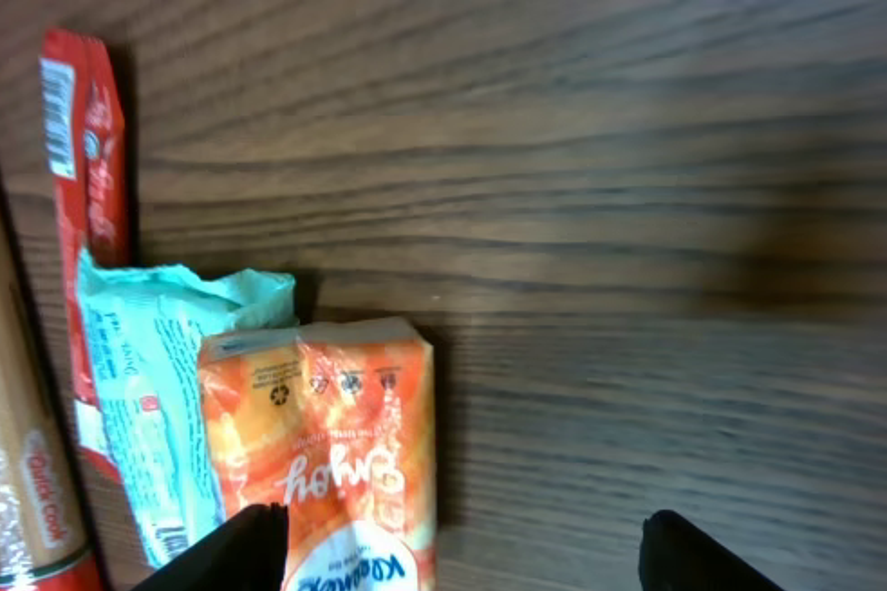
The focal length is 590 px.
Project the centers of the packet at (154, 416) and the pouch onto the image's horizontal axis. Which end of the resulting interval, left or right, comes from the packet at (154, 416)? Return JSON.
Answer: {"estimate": "left"}
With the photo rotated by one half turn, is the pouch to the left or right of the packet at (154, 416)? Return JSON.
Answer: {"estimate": "left"}
